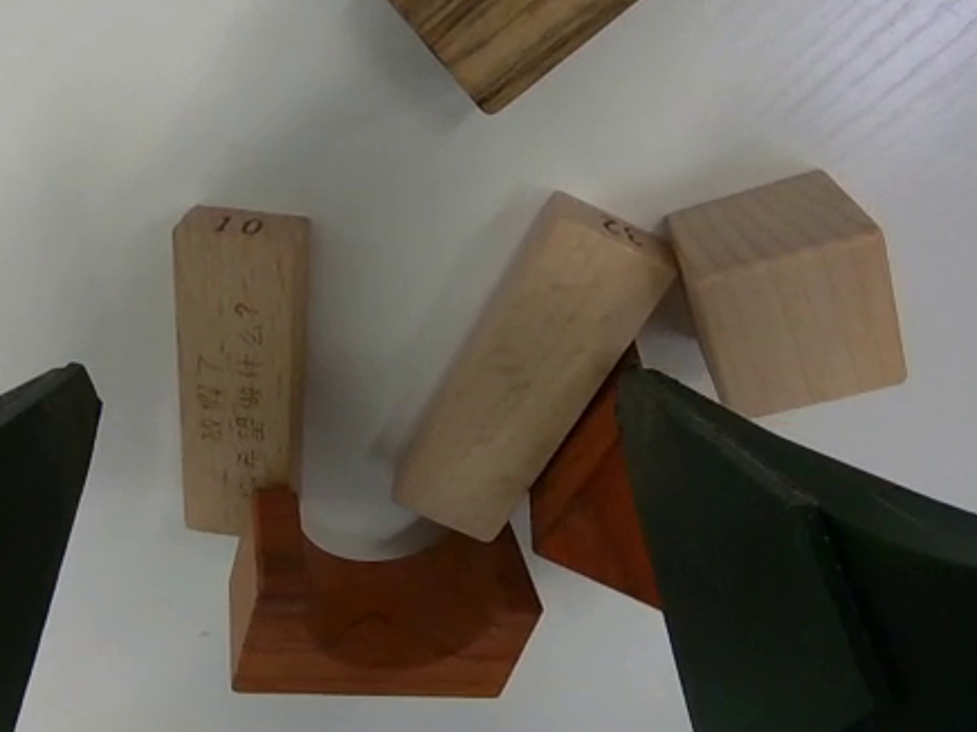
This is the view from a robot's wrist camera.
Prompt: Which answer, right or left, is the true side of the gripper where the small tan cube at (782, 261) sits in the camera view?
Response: right

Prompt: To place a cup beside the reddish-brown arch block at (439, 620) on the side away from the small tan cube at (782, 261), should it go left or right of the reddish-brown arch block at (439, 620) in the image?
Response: left

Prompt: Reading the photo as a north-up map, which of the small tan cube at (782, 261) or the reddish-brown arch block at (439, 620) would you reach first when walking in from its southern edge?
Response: the reddish-brown arch block

